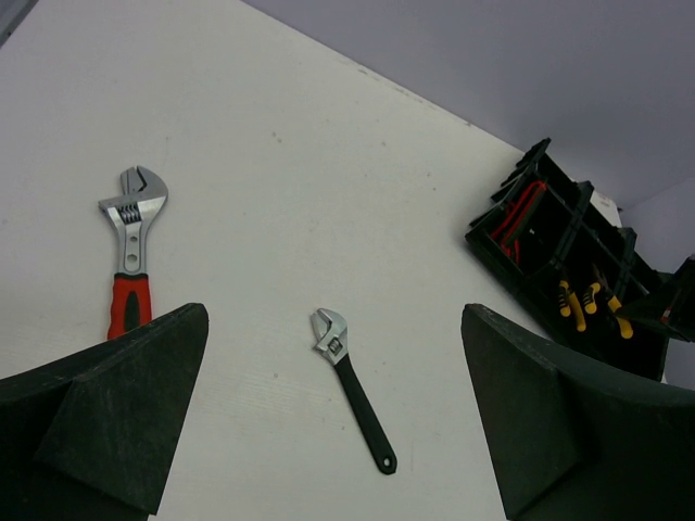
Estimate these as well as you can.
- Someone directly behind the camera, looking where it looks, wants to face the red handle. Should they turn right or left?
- left
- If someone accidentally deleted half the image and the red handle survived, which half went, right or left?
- right
